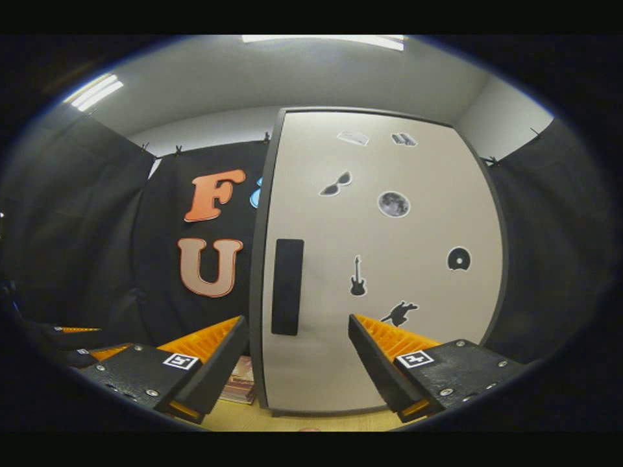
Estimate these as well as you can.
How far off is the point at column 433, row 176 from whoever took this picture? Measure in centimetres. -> 27.5 cm
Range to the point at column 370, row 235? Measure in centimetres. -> 25.2 cm
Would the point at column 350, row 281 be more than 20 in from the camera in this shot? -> nope
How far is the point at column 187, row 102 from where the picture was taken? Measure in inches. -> 43.8 in
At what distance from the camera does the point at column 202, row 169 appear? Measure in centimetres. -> 86.0 cm
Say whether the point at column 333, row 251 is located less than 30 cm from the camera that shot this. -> yep
